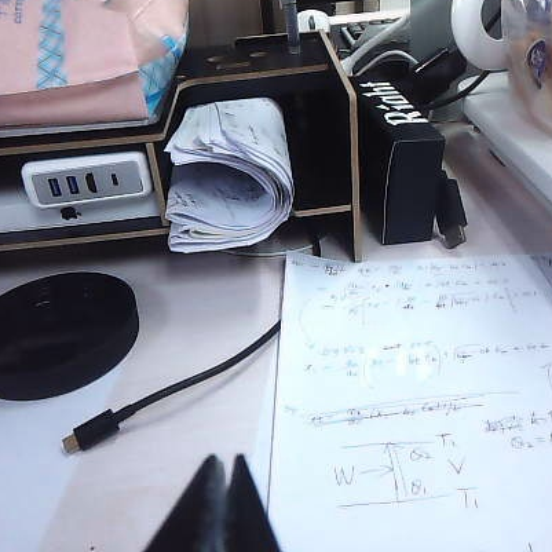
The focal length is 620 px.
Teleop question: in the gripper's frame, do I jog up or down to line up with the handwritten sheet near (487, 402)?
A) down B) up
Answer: A)
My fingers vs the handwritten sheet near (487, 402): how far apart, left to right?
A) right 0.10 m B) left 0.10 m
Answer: A)
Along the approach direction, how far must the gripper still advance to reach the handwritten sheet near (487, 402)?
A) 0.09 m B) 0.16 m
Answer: B)
